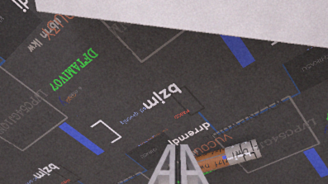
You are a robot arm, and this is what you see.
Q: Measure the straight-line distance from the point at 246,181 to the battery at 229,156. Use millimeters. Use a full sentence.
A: Taking depth into account, the point at 246,181 and the battery at 229,156 are 71 millimeters apart.
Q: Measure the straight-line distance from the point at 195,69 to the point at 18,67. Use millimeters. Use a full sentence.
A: Taking depth into account, the point at 195,69 and the point at 18,67 are 152 millimeters apart.
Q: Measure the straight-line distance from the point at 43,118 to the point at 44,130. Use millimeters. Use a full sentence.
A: Taking depth into account, the point at 43,118 and the point at 44,130 are 18 millimeters apart.
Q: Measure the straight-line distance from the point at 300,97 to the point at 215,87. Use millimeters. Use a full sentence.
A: Taking depth into account, the point at 300,97 and the point at 215,87 are 77 millimeters apart.
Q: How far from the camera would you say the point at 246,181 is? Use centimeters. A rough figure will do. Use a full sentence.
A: The point at 246,181 appears at a camera distance of 29 centimeters.
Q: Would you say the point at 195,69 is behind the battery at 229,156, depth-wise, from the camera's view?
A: No
